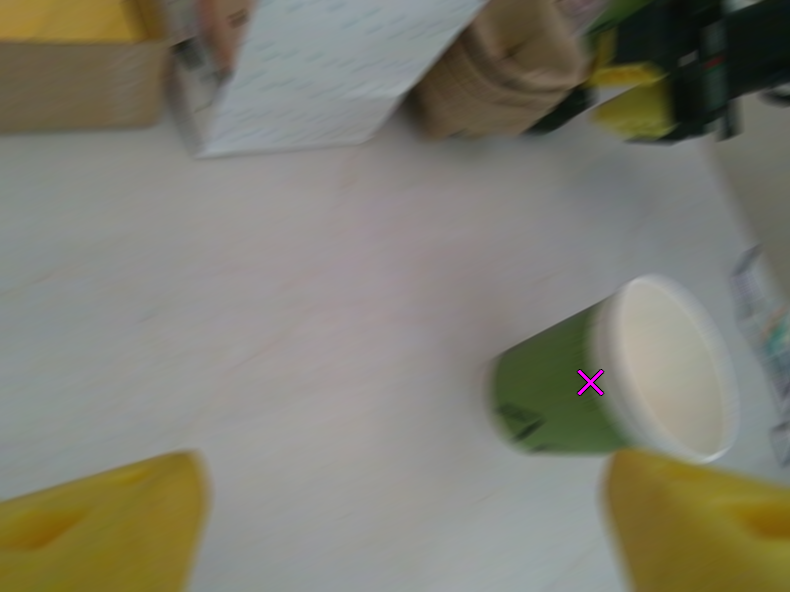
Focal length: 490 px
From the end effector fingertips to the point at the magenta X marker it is 15.0 centimetres.
